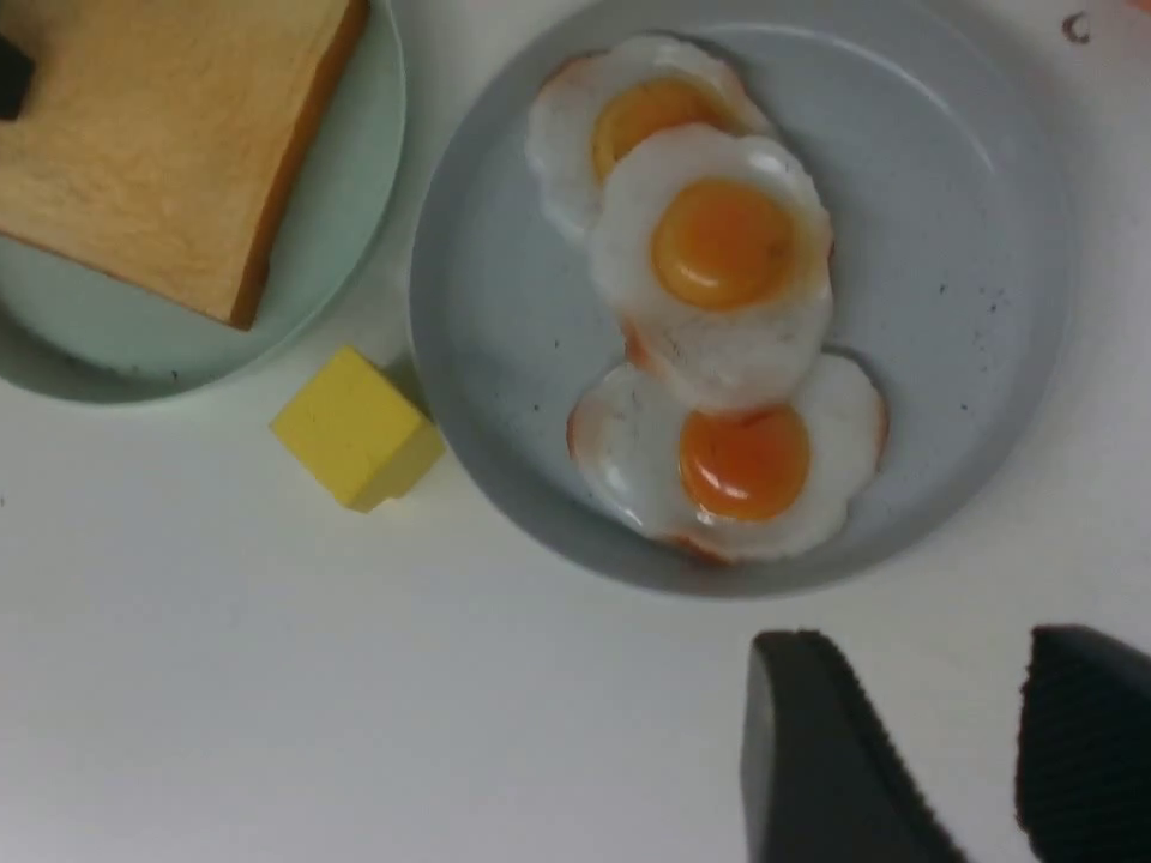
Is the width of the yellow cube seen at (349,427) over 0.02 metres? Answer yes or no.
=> Yes.
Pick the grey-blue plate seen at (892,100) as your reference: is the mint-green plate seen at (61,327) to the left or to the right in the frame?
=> left
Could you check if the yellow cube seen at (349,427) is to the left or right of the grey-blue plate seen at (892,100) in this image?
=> left
